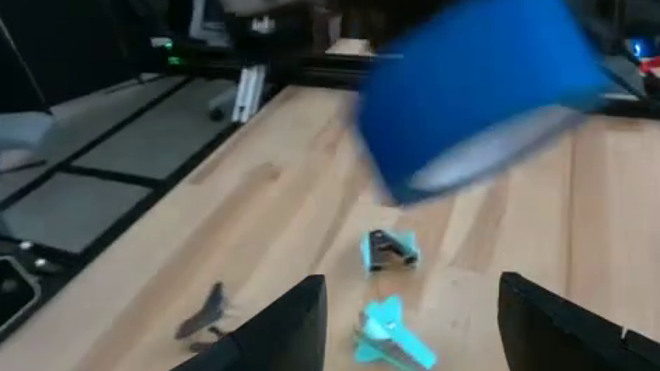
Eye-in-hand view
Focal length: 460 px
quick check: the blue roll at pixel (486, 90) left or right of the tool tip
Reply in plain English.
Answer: Looks like right.
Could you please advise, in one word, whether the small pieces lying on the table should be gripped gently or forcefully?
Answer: Gently
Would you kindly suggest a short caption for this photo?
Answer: Gripper above a wooden tabletop
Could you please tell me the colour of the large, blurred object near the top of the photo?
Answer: Bright blue
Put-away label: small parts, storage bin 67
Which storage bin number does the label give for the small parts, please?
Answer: The label says the small parts go in storage bin 67.
